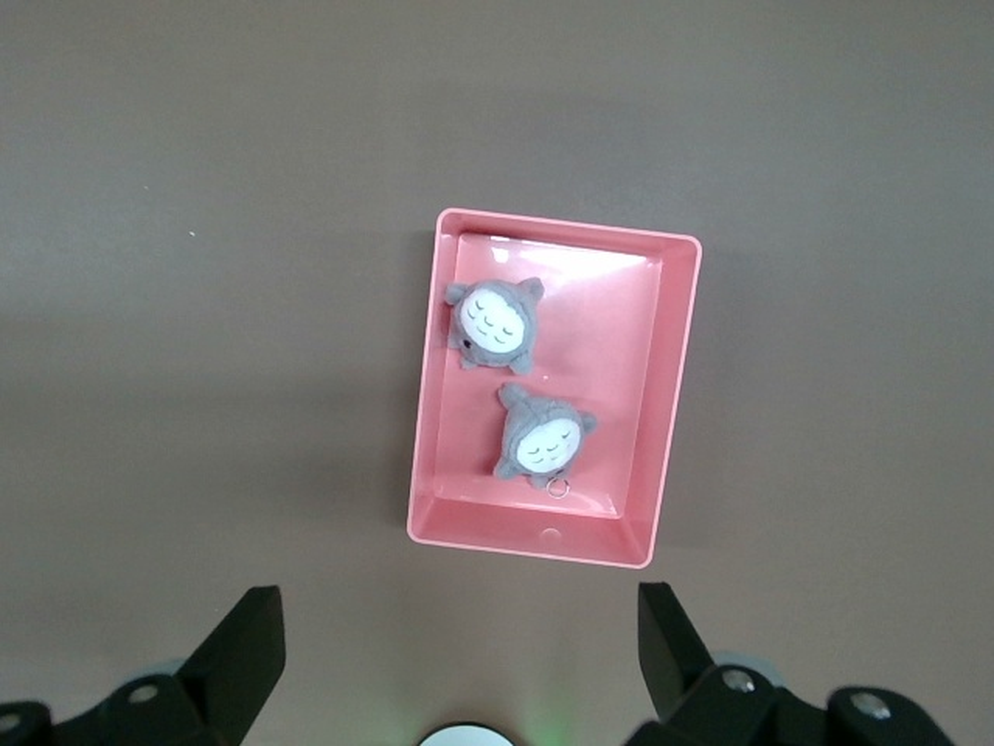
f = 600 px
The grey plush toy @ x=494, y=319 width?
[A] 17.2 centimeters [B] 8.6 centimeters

B

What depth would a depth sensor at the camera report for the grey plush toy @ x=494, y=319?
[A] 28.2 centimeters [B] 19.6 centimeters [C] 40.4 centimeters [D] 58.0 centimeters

D

